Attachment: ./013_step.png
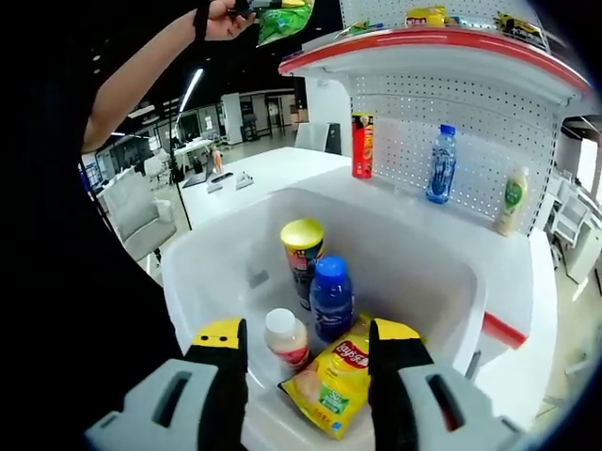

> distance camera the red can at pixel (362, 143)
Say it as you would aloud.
Fifty-five centimetres
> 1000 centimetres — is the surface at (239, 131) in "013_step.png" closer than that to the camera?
Yes
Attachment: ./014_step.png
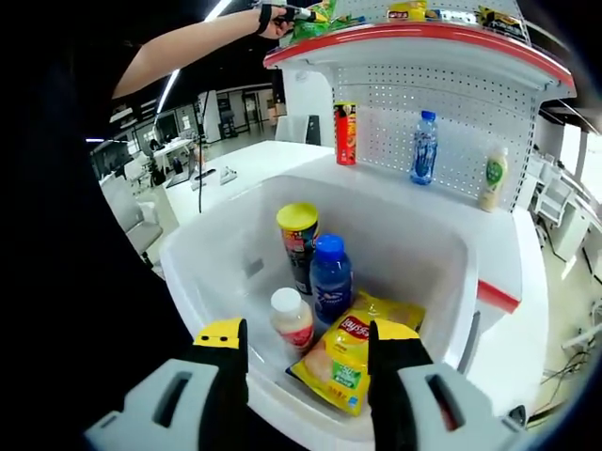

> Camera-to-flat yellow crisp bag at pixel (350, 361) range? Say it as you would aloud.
Twenty-one centimetres
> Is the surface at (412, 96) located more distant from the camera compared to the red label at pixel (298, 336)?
Yes
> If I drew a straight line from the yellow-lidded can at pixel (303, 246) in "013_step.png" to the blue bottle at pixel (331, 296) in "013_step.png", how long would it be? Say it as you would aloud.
Eight centimetres
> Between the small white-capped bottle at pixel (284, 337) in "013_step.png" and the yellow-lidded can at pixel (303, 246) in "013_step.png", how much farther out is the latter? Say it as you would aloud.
Eight centimetres
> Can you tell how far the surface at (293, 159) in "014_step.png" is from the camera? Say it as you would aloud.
One hundred twenty-six centimetres
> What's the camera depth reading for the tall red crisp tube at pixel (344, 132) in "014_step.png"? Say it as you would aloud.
Fifty-six centimetres
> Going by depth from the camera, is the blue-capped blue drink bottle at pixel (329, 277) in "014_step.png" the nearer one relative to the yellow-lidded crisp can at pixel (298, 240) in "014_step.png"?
Yes
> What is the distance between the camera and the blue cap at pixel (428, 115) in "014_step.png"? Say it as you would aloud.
Thirty-eight centimetres
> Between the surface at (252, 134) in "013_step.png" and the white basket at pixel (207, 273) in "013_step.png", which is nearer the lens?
The white basket at pixel (207, 273) in "013_step.png"
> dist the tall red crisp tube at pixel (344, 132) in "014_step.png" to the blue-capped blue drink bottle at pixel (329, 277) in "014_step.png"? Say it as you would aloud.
Forty-seven centimetres
